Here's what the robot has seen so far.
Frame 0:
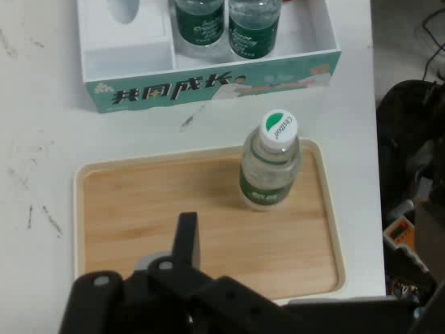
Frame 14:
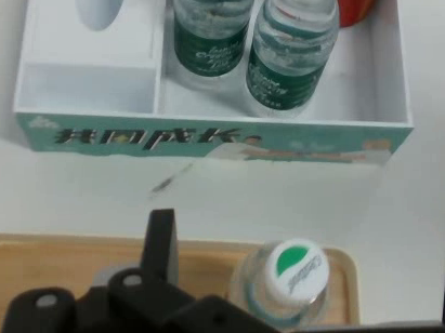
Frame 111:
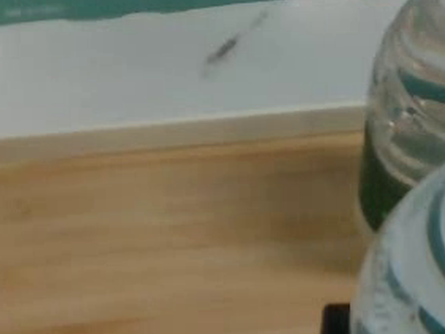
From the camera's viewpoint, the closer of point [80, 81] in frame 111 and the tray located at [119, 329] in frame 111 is the tray located at [119, 329] in frame 111.
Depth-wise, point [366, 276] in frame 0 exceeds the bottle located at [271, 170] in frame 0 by 4.0 in.
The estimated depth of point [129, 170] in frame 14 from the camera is 21.6 in.
